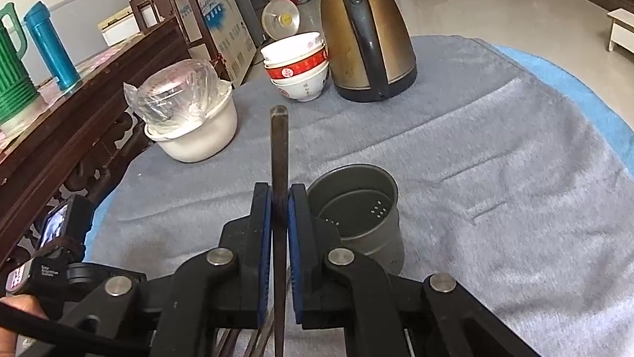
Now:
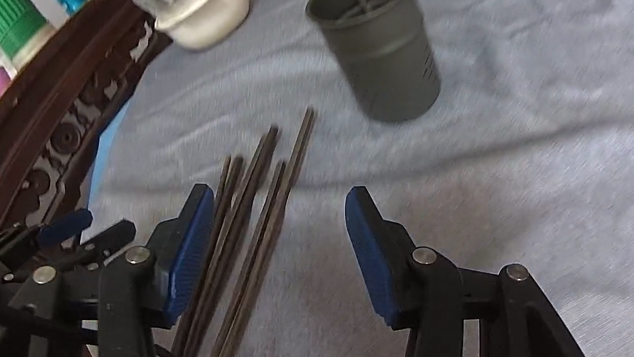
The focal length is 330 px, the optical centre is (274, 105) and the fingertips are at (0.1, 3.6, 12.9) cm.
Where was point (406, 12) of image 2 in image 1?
[387, 227]
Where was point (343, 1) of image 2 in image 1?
[332, 192]
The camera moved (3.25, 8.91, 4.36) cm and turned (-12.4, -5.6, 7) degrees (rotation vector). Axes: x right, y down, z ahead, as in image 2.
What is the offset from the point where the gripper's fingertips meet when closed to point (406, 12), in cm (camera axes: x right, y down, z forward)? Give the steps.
Match in image 1: (387, 227)
Lens distortion: too large to triangulate
Estimated depth: about 18.7 cm
Right of the camera: about 8.2 cm
Down from the camera: about -5.8 cm
From the fingertips = (right, down, depth) - fingertips = (8.2, -5.8, 18.7) - (0.1, 3.6, 12.9) = (8.1, -9.4, 5.8) cm
Between the fingers? no
